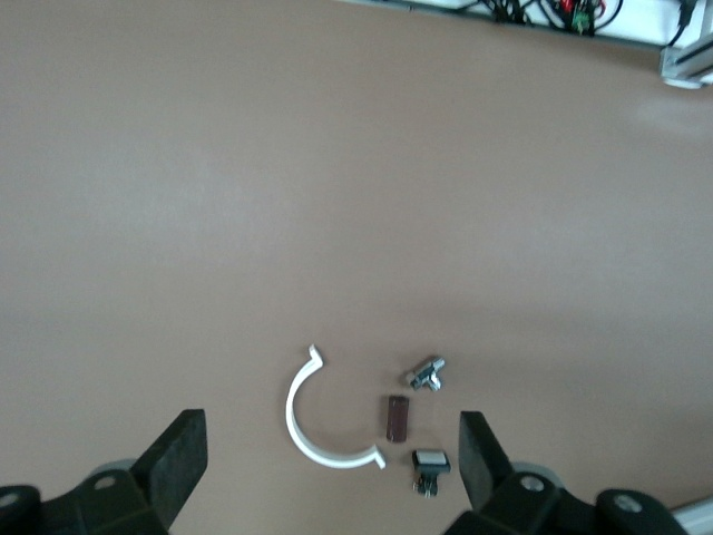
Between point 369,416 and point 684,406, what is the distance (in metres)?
0.49

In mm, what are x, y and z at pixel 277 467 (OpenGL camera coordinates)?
(-119, -283, -623)

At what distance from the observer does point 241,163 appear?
598 mm

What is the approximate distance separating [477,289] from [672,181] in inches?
13.25

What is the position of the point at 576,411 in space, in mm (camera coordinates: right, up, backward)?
(327, -211, -648)

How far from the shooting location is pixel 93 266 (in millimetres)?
592

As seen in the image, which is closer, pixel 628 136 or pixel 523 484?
pixel 523 484

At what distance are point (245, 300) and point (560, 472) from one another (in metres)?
0.54

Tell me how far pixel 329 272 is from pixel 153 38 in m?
0.40

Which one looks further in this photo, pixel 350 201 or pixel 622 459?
pixel 622 459

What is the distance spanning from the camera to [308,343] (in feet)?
2.03

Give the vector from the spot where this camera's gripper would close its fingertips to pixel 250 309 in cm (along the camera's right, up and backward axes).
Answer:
(-14.5, 1.0, -44.5)

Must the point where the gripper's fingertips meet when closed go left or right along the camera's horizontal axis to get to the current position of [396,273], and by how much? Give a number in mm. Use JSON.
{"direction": "right", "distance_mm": 62}

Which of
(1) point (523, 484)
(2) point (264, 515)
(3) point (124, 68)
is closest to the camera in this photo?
(1) point (523, 484)

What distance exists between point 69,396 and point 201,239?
28.8cm

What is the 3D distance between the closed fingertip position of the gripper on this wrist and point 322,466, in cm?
51.5

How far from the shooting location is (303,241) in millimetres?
610

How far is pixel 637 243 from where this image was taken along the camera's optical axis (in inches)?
25.22

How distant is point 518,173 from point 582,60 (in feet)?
0.62

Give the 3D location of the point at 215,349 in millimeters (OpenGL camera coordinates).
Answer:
(-204, -109, -609)

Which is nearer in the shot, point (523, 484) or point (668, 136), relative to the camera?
point (523, 484)

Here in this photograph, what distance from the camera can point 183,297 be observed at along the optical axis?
0.60 meters

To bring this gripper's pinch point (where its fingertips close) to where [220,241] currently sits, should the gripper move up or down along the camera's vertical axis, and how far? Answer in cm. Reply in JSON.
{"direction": "up", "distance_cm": 10.5}

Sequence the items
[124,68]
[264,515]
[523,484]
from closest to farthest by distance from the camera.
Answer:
[523,484] < [124,68] < [264,515]

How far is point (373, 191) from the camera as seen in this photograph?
612 mm

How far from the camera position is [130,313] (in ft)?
1.97

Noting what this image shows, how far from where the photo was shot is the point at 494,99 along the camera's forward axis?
616 mm
